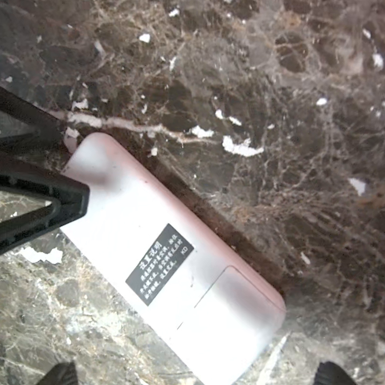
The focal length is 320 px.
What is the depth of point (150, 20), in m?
0.178
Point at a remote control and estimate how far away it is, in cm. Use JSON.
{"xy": [125, 219], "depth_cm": 16.2}
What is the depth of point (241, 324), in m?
0.147
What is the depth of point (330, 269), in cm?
15.3
